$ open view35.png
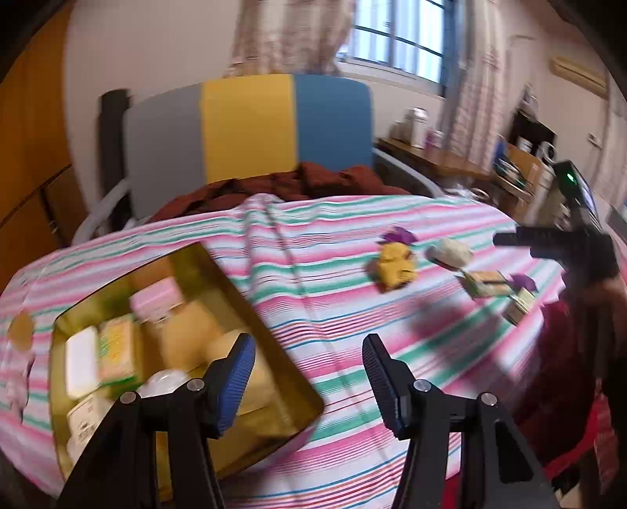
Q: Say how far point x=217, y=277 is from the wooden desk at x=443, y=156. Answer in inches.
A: ~53.2 inches
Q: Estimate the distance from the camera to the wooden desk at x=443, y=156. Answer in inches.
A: Its depth is about 42.8 inches.
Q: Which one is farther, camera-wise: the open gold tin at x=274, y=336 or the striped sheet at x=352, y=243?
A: The striped sheet.
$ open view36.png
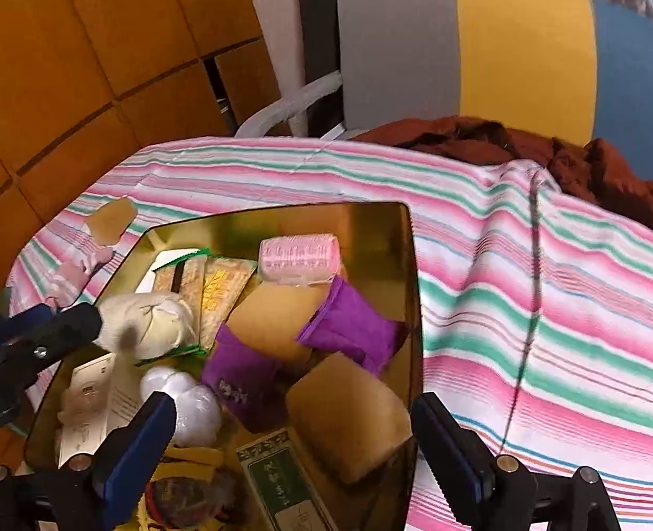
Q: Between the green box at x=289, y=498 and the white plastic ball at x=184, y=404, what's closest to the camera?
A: Looks like the green box.
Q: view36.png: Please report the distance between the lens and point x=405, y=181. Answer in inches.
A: The camera is 15.0 inches from point x=405, y=181.
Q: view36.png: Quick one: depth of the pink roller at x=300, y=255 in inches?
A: Close to 10.5 inches.
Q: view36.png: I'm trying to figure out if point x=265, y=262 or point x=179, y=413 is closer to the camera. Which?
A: It's point x=179, y=413.
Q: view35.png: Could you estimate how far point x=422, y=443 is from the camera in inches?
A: Around 2.1 inches.
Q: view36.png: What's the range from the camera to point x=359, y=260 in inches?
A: That's 11.7 inches.
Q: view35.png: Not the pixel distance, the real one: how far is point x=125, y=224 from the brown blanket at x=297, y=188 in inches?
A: roughly 33.4 inches
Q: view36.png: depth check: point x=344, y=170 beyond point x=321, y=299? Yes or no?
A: Yes.
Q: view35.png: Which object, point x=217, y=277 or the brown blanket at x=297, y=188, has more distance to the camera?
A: The brown blanket at x=297, y=188, it's more distant.
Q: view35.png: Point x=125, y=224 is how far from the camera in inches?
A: It's roughly 35.5 inches from the lens.
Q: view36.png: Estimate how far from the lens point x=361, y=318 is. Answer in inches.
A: Its depth is about 8.3 inches.
